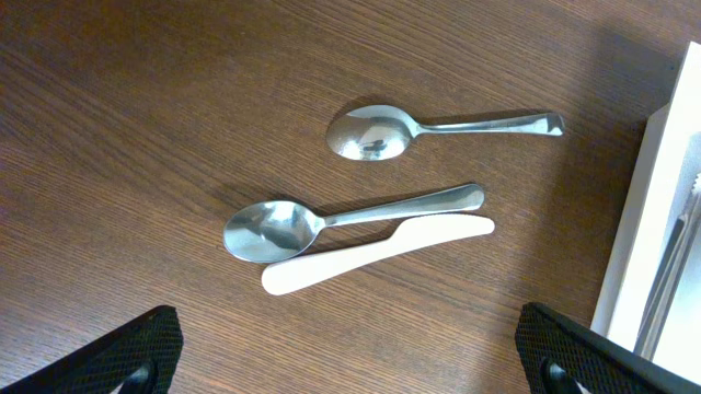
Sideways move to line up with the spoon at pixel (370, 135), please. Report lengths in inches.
I'd say 0.6 in right.
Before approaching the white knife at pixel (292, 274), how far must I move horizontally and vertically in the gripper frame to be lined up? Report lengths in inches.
Move 1.6 in left and 3.4 in down.
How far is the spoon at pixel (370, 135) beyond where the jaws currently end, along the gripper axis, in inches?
Around 7.4 in forward.
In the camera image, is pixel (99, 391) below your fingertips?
Yes.
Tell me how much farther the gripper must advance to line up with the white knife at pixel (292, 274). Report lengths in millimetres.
I'd say 131 mm.
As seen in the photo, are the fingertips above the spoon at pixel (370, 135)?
No.
